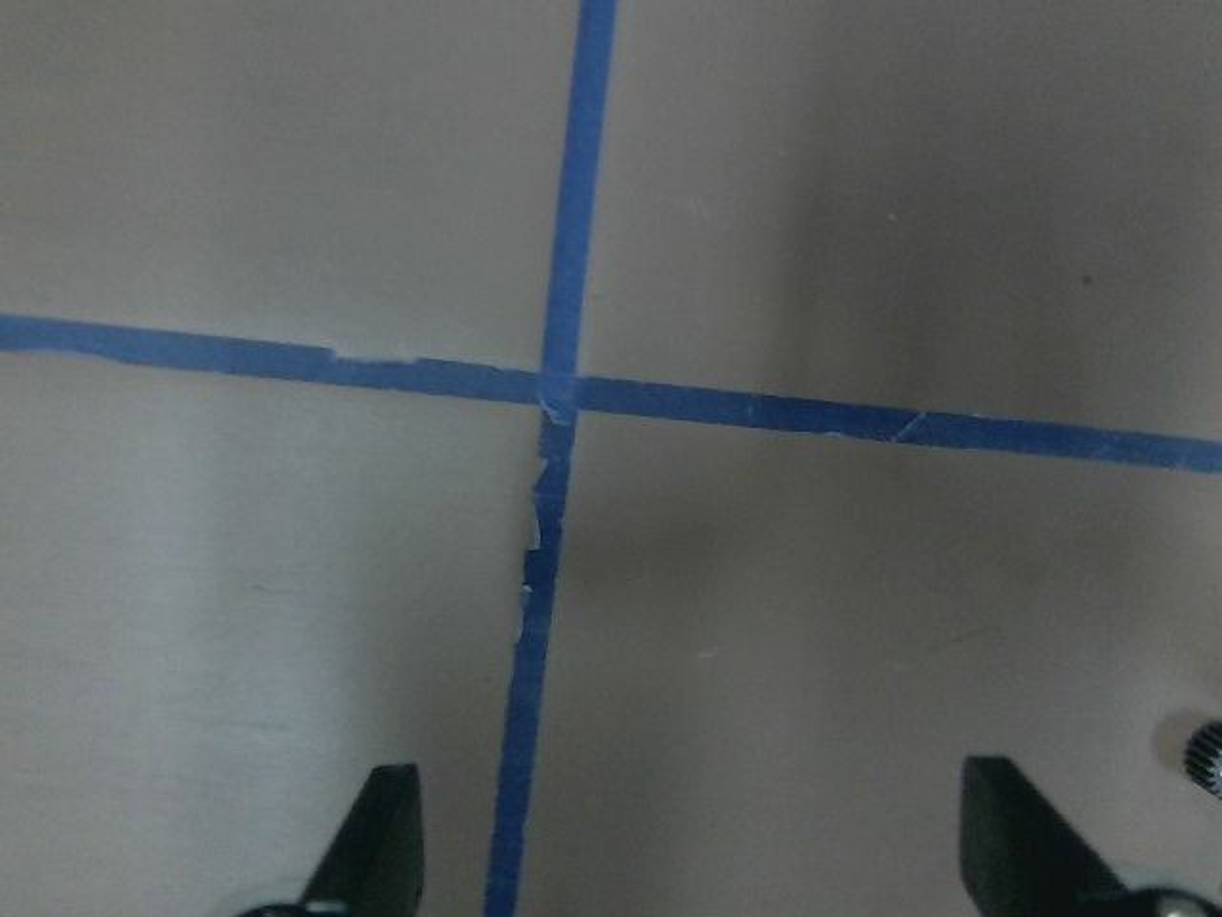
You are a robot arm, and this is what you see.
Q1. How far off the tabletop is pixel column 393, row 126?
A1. 0.0 cm

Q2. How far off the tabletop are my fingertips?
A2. 9.3 cm

